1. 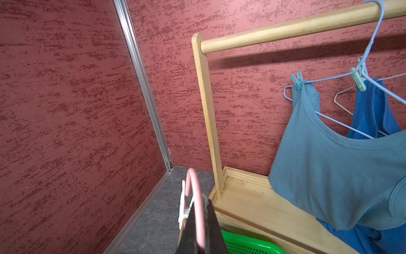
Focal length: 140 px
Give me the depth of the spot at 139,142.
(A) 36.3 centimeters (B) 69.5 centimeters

(B) 69.5 centimeters

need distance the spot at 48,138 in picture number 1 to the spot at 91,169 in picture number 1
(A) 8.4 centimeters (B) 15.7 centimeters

(B) 15.7 centimeters

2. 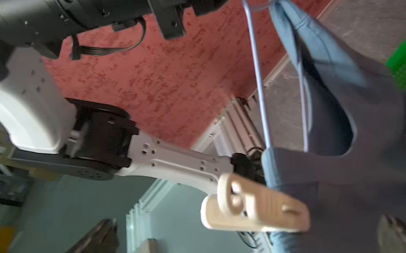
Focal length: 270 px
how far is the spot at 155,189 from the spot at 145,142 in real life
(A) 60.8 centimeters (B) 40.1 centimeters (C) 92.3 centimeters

(A) 60.8 centimeters

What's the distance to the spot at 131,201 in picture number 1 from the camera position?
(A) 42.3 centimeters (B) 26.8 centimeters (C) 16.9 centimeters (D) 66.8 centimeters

(D) 66.8 centimeters

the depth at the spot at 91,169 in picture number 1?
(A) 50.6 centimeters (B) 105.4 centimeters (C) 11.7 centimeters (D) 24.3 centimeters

(A) 50.6 centimeters

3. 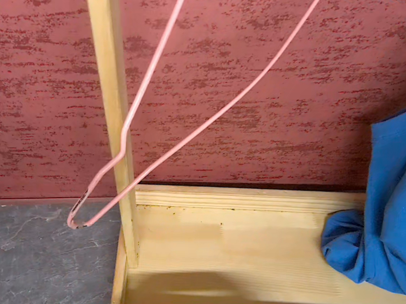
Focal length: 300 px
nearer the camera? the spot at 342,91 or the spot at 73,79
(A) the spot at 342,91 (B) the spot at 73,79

(B) the spot at 73,79

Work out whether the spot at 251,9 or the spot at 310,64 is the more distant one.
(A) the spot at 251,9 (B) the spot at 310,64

(B) the spot at 310,64

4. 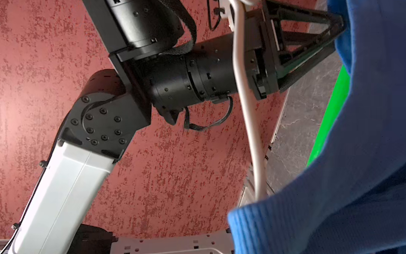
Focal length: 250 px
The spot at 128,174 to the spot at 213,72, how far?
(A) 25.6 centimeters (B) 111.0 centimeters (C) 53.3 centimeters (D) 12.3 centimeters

(C) 53.3 centimeters

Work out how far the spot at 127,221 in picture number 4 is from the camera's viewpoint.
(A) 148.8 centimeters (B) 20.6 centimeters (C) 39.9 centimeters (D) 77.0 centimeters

(D) 77.0 centimeters

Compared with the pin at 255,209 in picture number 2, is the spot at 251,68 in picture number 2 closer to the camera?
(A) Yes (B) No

(B) No

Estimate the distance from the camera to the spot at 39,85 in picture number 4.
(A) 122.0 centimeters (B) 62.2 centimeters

(B) 62.2 centimeters

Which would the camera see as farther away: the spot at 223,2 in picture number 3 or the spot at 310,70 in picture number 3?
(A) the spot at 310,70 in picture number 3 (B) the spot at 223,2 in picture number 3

(A) the spot at 310,70 in picture number 3

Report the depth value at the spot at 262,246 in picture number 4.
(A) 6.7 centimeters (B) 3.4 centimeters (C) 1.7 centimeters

(A) 6.7 centimeters

